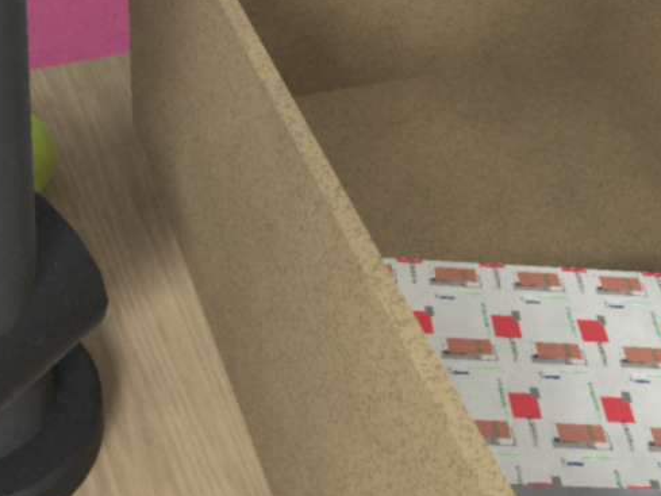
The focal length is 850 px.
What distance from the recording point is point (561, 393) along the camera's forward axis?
48.3 cm

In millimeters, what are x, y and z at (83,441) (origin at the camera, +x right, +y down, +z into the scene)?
(-123, 96, 418)

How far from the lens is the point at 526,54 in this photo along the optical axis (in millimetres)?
731

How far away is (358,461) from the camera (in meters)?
0.314

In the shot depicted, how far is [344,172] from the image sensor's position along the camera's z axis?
614 millimetres

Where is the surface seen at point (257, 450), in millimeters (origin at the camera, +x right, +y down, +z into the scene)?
(-40, 110, 461)

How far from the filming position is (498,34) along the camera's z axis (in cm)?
69.8

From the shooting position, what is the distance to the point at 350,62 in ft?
2.155

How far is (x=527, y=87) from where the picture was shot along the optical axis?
0.710m

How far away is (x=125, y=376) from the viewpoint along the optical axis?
1.584 ft

